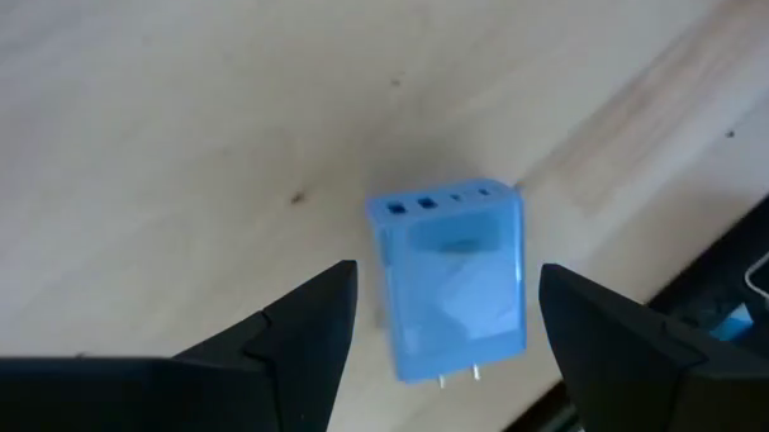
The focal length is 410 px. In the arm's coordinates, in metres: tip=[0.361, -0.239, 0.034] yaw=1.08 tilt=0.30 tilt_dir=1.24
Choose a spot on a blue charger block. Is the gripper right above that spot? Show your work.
Blue charger block: at (449, 228)
Spot straight below the gripper: (437, 268)
Error right in the picture ≈ 0.004 m
Error up in the picture ≈ 0.012 m
Picture right, in the arm's axes = (cos(yaw), sin(yaw)) = (cos(1.08), sin(1.08)) = (0.471, 0.882)
Picture up, in the arm's axes = (-sin(yaw), cos(yaw)) = (-0.882, 0.471)
Move = error right × picture right + error up × picture up = 0.004 × (0.471, 0.882) + 0.012 × (-0.882, 0.471) = (-0.009, 0.009) m
New position = tip + move = (0.361, -0.239) + (-0.009, 0.009) = (0.352, -0.230) m
Length of the move = √((-0.009)² + 0.009²) = 0.013 m
Lined up (within 0.02 m)? 0.013 < 0.02, so yes
